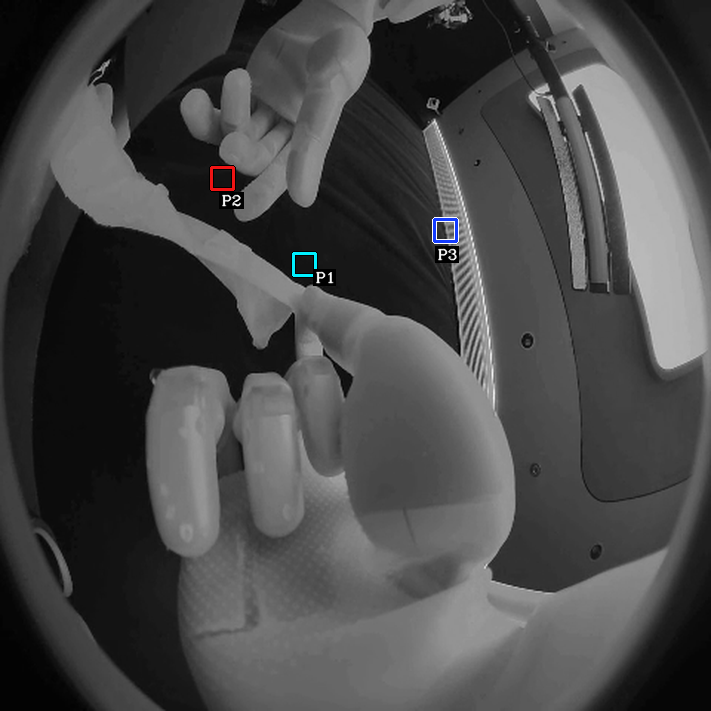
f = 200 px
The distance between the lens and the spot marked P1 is 650 mm.
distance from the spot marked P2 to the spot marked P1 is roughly 395 mm
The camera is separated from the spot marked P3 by 1506 mm.
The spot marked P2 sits 496 mm from the camera.
